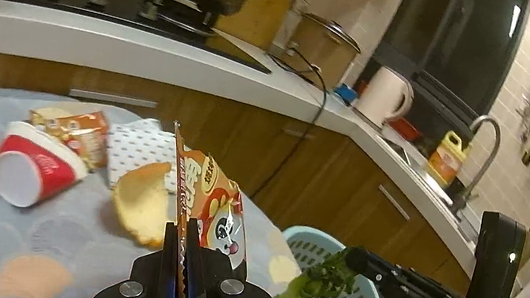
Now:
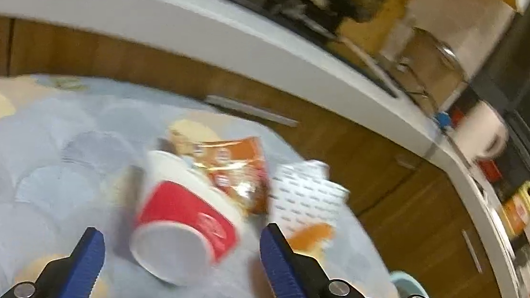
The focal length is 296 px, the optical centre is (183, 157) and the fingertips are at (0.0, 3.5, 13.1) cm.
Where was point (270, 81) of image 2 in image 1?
[123, 71]
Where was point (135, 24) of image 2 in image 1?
[8, 41]
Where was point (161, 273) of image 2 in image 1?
[14, 200]
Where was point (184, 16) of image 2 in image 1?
[41, 30]
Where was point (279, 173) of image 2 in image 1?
[113, 129]
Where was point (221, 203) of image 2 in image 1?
[61, 152]
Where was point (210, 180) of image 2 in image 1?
[61, 142]
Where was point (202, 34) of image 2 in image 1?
[55, 41]
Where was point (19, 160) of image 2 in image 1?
out of view
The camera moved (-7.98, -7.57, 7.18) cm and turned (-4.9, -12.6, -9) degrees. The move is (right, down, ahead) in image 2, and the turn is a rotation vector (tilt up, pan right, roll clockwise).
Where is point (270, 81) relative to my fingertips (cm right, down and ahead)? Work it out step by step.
Match in image 1: (123, 71)
Lens distortion: too large to triangulate
Estimated depth ≈ 32.3 cm
Right of the camera ≈ 10.1 cm
Down from the camera ≈ -8.8 cm
From the fingertips = (right, down, depth) − fingertips = (10.1, -8.8, 32.3) − (0.0, 3.5, 13.1) = (10.1, -12.3, 19.2) cm
Would closing now pinch that exact spot? no
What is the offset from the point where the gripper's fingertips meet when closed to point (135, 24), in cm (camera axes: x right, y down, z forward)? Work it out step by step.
Match in image 1: (8, 41)
Lens distortion: too large to triangulate
Estimated depth ≈ 24.9 cm
Right of the camera ≈ -4.4 cm
Down from the camera ≈ -12.3 cm
From the fingertips = (right, down, depth) − fingertips = (-4.4, -12.3, 24.9) − (0.0, 3.5, 13.1) = (-4.4, -15.8, 11.8) cm
Would closing now pinch that exact spot? no
